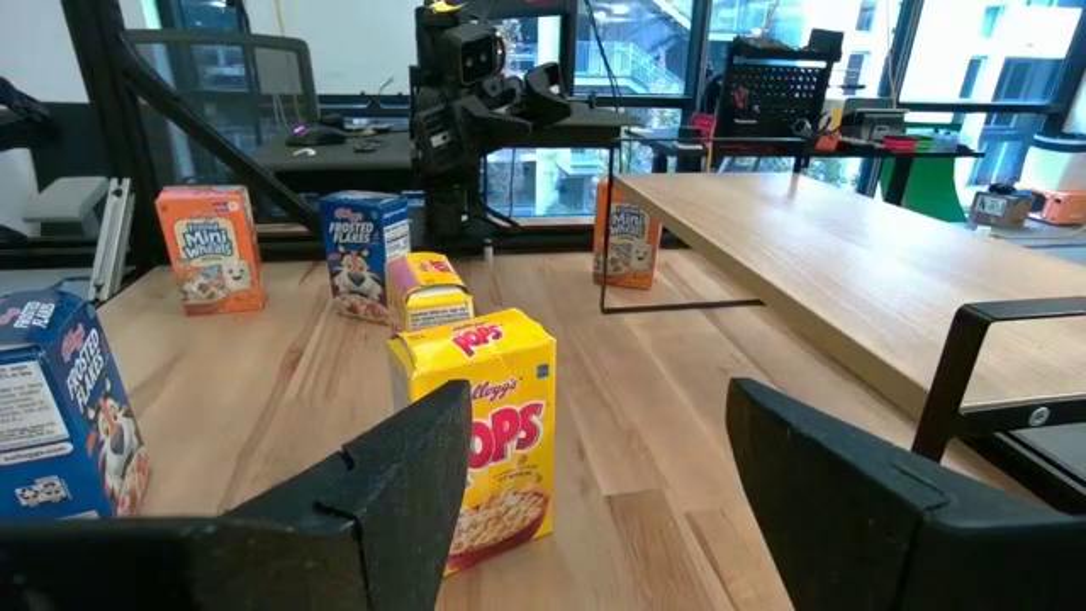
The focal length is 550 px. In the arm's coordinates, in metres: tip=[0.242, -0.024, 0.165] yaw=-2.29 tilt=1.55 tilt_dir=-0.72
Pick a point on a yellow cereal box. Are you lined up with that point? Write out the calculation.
Yellow cereal box: pixel (428, 291)
Where the gripper would land if lowered vertically: below the picture
Offset right in the picture: about -0.081 m
Offset up in the picture: about 0.197 m
Picture right, in the arm's axes = (cos(yaw), sin(yaw)) = (cos(-2.29), sin(-2.29)) = (-0.659, -0.752)
Picture up, in the arm's axes = (-sin(yaw), cos(yaw)) = (0.752, -0.659)
Move = offset right * picture right + offset up * picture up = -0.081 * (-0.659, -0.752) + 0.197 * (0.752, -0.659) = (0.202, -0.069) m
Goal = tip + move = (0.242, -0.024) + (0.202, -0.069) = (0.444, -0.093) m
Length of the move = sqrt(0.202^2 + (-0.069)^2) = 0.213 m
Lined up (within 0.02 m)? 0.213 >= 0.02, so no
